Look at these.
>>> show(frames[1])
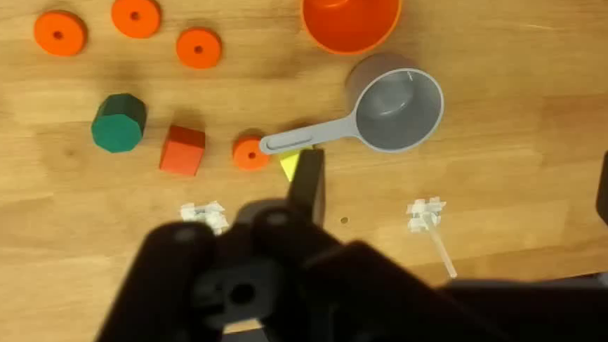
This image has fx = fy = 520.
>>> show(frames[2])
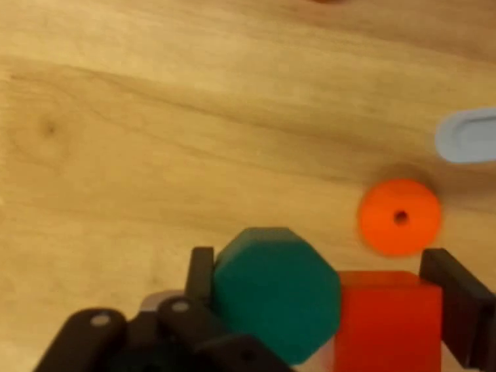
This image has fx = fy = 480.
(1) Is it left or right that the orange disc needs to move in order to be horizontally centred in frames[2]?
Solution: left
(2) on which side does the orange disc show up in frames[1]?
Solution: left
